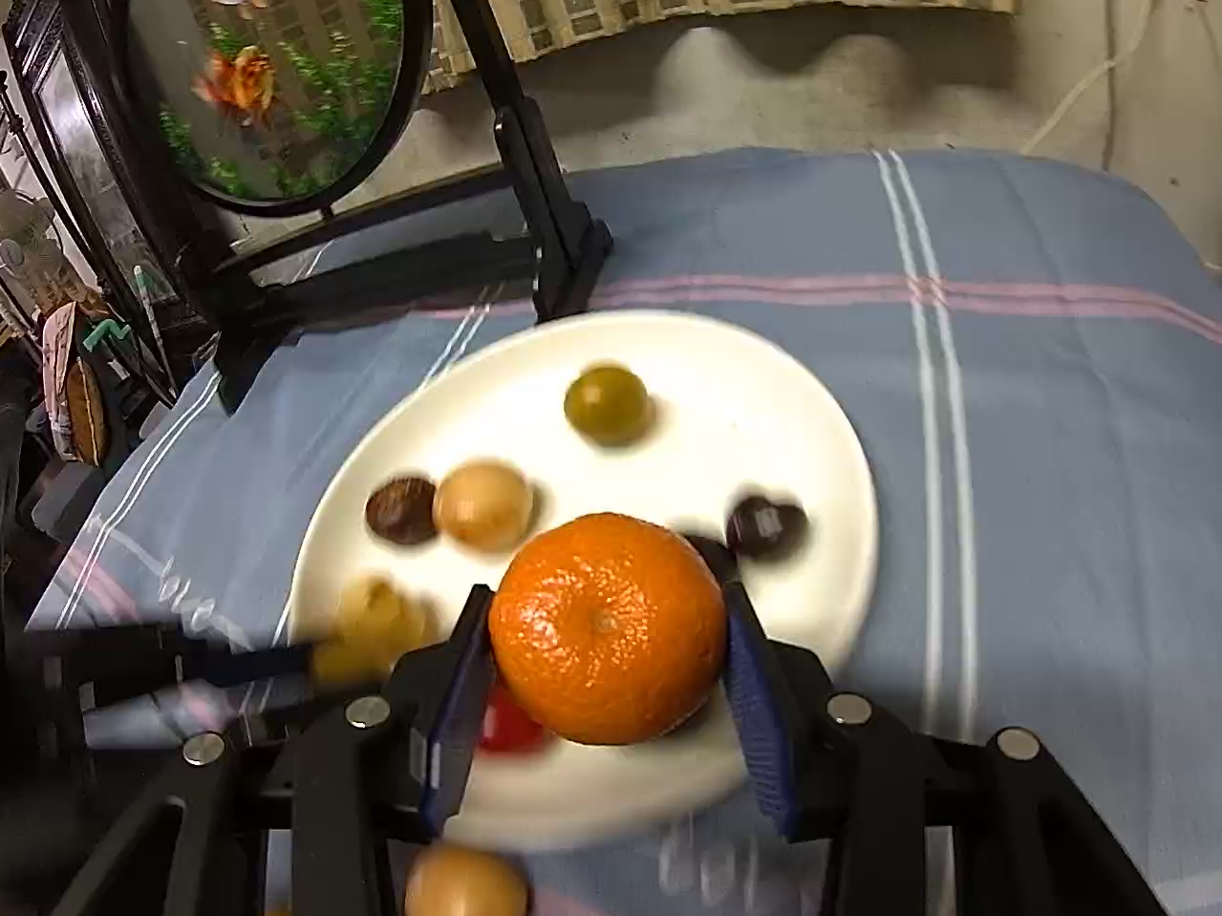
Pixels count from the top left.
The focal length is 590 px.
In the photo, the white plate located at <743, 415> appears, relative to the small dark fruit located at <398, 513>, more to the right.
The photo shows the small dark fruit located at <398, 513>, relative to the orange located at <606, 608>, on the left.
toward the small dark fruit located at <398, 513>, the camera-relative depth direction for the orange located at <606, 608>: farther
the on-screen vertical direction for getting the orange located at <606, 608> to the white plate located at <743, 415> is up
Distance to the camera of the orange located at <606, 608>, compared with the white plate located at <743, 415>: closer.
